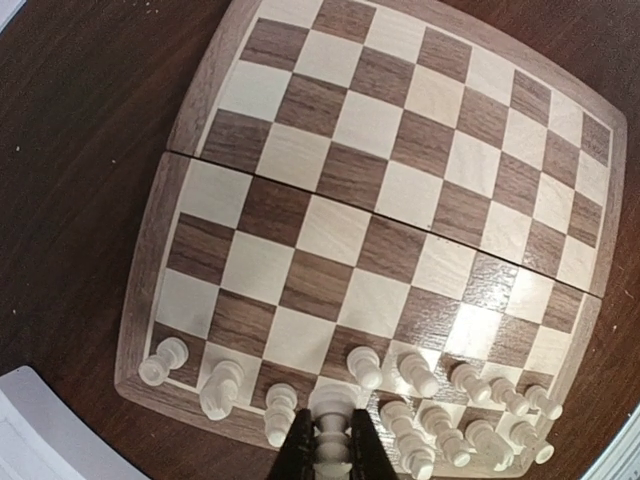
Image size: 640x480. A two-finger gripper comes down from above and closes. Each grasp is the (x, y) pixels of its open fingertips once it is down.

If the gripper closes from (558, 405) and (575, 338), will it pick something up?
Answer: No

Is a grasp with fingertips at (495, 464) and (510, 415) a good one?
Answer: No

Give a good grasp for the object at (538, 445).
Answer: [[503, 434], [546, 438]]

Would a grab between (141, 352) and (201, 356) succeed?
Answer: Yes

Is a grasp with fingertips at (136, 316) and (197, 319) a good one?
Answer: No

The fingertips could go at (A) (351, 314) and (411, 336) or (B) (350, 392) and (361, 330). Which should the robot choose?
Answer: B

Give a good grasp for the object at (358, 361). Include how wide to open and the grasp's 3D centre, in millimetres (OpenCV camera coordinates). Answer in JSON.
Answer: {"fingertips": [[361, 392], [364, 331]], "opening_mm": 34, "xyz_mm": [17, 57, 162]}

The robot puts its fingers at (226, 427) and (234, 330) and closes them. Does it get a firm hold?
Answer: Yes

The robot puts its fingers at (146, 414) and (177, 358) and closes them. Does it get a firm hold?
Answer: No

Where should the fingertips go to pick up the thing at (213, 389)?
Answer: [[194, 381], [261, 380]]

